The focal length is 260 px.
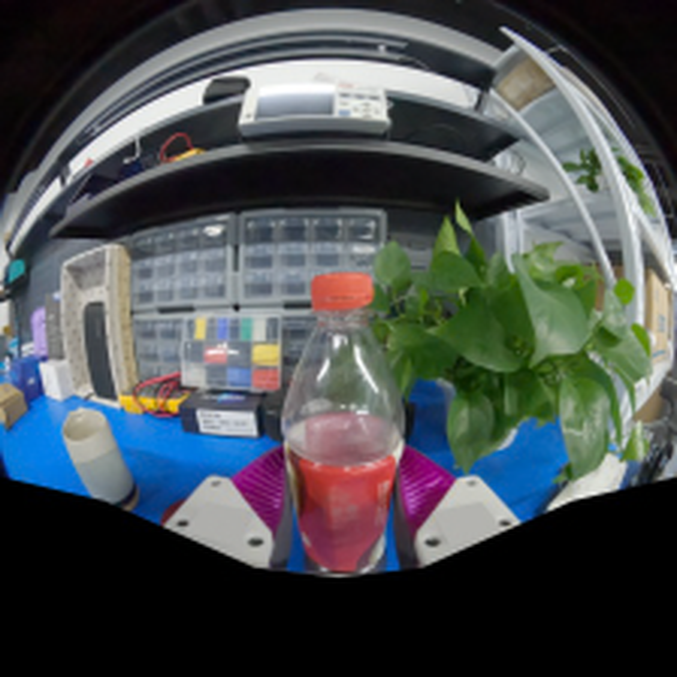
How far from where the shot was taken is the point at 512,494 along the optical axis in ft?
0.711

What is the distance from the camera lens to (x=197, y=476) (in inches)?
10.80

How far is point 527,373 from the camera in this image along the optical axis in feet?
0.619

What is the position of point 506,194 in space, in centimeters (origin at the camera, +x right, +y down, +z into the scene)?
(33.7, -28.9, 39.5)

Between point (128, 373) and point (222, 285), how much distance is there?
0.305 metres

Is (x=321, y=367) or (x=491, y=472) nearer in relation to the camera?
(x=321, y=367)

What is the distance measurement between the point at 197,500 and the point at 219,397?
379mm

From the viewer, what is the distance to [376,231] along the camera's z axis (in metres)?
0.465

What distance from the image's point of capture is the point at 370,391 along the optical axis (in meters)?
0.098

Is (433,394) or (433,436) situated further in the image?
(433,394)

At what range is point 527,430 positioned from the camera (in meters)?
0.351

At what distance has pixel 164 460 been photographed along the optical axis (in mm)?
289

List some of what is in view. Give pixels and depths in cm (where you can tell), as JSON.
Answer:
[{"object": "blue table", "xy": [152, 469], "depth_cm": 26.0}, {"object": "pale rounded cylinder", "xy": [101, 457]}, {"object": "clear plastic bottle", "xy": [343, 424]}, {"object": "leafy green plant", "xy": [521, 327], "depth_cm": 16.4}, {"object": "red-orange cap", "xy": [346, 294], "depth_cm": 9.8}]

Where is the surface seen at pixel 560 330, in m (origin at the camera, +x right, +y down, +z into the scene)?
(0.127, -0.004, 0.111)

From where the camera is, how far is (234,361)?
1.425ft

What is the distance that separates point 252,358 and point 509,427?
1.284 ft

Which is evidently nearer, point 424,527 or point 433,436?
point 424,527

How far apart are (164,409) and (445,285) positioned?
504 mm
